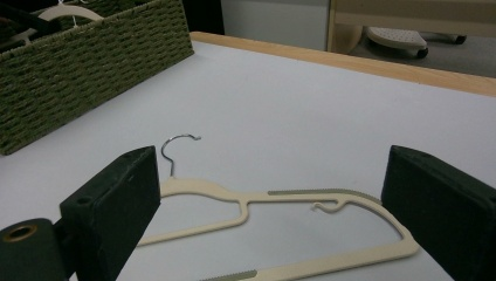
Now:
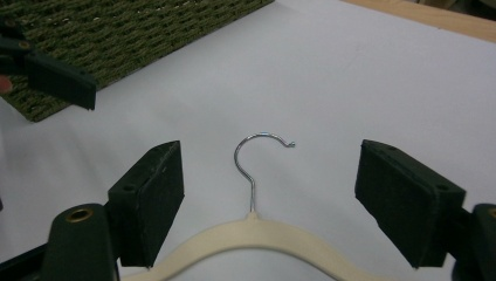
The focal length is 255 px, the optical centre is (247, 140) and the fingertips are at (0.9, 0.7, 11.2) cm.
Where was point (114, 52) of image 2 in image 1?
[70, 98]
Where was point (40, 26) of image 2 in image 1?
[14, 83]
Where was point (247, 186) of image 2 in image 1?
[169, 164]
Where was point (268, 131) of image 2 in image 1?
[184, 133]
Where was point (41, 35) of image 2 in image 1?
[15, 89]
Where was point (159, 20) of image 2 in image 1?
[104, 73]
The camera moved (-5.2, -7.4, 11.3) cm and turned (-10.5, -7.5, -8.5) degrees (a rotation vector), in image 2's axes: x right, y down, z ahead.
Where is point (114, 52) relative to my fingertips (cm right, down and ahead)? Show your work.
In image 1: (70, 98)
Lens distortion: small
Without the rotation = (70, 98) rotated by (10.5, 7.5, 8.5) degrees = (119, 30)
Parallax in y = 30 - 52 = -22 px
Pixels from centre = 30 - 140 = -110 px
Depth = (focal length * move down - pixels from centre * move ahead) / parallax = (255 * (-7.4) - (-110) * 11.3) / (-22) = (-1887 - (-1243)) / (-22) = -644 / (-22) = 29.3 cm
Right of the camera ~ -15.5 cm
Down from the camera ~ -10.2 cm
Offset = (right, down, depth) - fingertips = (-15.5, -10.2, 29.3) - (0.9, 0.7, 11.2) = (-16.4, -10.9, 18.1) cm
Between the fingers? no
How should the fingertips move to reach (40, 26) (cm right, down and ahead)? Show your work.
In image 1: (14, 83)
Lens distortion: small
Without the rotation = (14, 83) rotated by (10.5, 7.5, 8.5) degrees = (69, 9)
Parallax in x = 69 - 40 = 29 px
Pixels from centre = 69 - 247 = -178 px
Depth = (focal length * move right - pixels from centre * move ahead) / parallax = (255 * (-5.2) - (-178) * 11.3) / 29 = (-1326 - (-2011.4)) / 29 = 685.4 / 29 = 23.6 cm
Right of the camera ~ -19.4 cm
Down from the camera ~ -10.7 cm
Offset = (right, down, depth) - fingertips = (-19.4, -10.7, 23.6) - (0.9, 0.7, 11.2) = (-20.3, -11.4, 12.4) cm
Between the fingers? no
